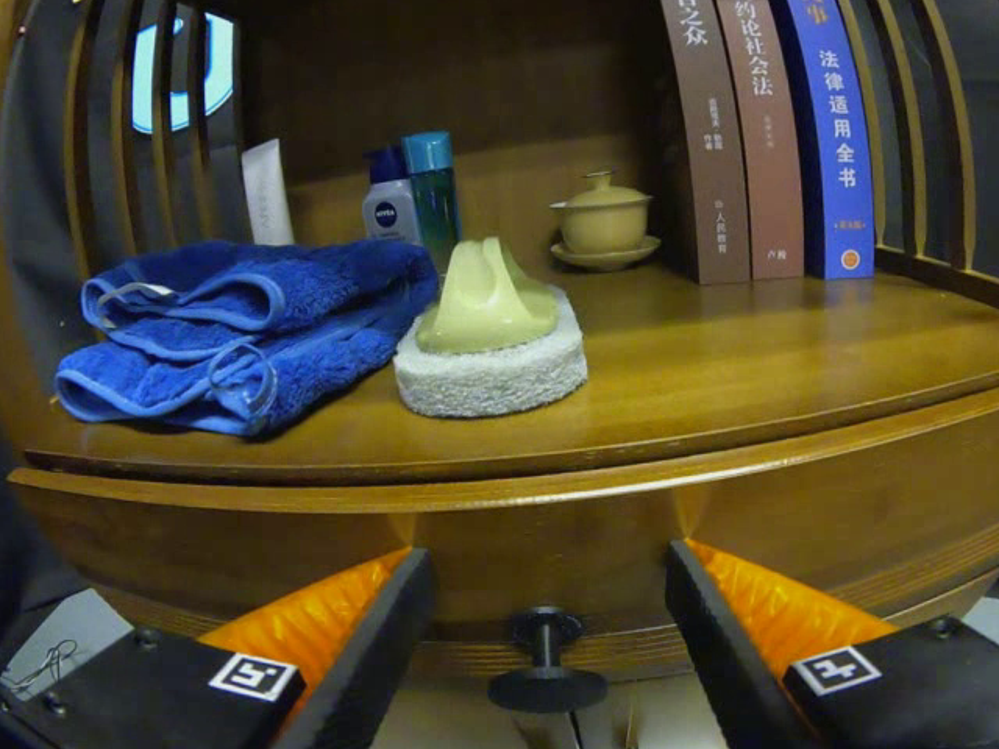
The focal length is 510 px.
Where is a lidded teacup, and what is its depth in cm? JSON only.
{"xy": [604, 220], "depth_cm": 36.5}
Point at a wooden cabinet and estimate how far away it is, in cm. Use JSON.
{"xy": [559, 445], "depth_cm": 14.8}
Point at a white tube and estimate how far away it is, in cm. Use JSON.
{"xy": [267, 191], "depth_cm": 36.5}
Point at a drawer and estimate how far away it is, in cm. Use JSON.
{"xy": [787, 515], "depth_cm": 12.9}
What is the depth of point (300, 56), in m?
0.39
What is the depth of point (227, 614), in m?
0.14
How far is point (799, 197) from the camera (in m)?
0.29
